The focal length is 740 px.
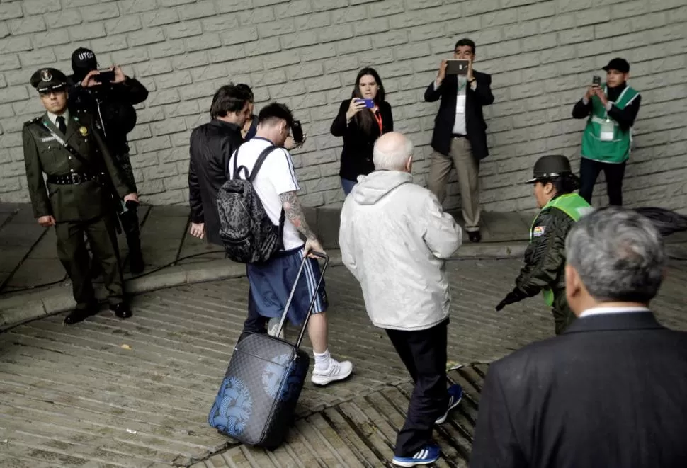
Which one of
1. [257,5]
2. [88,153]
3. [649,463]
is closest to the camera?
[649,463]

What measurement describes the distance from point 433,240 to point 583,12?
5.02 meters

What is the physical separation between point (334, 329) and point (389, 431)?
4.62ft

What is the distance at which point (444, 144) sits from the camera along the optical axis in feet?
23.1

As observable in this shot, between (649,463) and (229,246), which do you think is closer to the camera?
(649,463)

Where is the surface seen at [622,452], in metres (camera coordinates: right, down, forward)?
(0.77, 0.60, 2.04)

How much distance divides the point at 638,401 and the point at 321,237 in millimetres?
5501

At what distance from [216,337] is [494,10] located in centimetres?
440

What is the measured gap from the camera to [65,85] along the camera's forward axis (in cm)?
538

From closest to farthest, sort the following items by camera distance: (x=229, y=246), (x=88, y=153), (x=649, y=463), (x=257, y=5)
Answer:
(x=649, y=463)
(x=229, y=246)
(x=88, y=153)
(x=257, y=5)

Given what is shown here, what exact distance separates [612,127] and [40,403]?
551cm

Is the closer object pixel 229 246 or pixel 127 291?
pixel 229 246

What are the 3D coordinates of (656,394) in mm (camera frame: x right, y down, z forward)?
(858, 438, 2025)

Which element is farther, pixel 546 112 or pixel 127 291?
pixel 546 112

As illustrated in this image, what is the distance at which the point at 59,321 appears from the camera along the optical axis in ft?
19.3

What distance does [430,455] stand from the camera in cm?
408

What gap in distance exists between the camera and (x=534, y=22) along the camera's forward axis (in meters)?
7.62

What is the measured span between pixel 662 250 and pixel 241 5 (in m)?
6.01

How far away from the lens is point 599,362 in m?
2.04

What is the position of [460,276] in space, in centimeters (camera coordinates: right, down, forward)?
(105, 38, 662)

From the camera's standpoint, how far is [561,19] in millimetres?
7633

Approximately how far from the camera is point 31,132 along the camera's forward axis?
17.6 feet

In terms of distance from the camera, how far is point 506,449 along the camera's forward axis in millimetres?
2164
